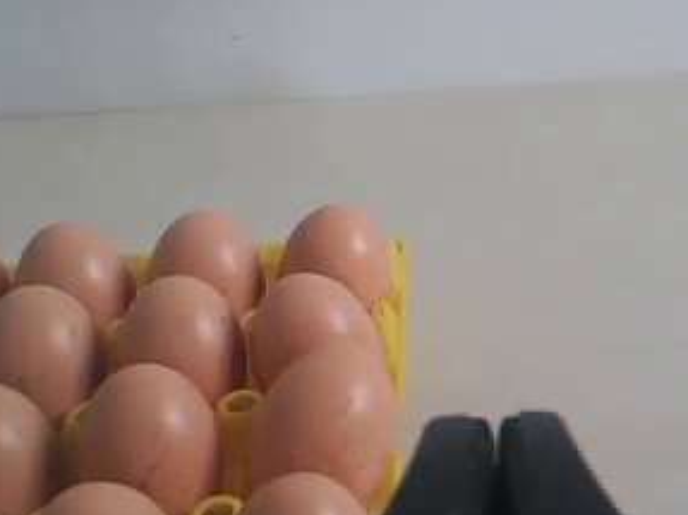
### what depth is the spot at [643, 195] at
a) 22 in
b) 12 in
a) 22 in

### Camera-to-spot at [39, 130] range?
a) 28 in
b) 13 in
a) 28 in

### What depth would a depth sensor at the camera report for the spot at [495, 279]?
a) 20 in
b) 82 in
c) 41 in
a) 20 in

### Check: the spot at [341, 20] nearer than 20 in to camera?
a) No
b) Yes
a) No

### quick q: the spot at [363, 250] farther from cam than the spot at [262, 451]?
a) No
b) Yes
b) Yes

### How far is the spot at [262, 451] to the spot at [39, 130]?
a) 16 in
b) 28 in
c) 5 in
d) 9 in
a) 16 in

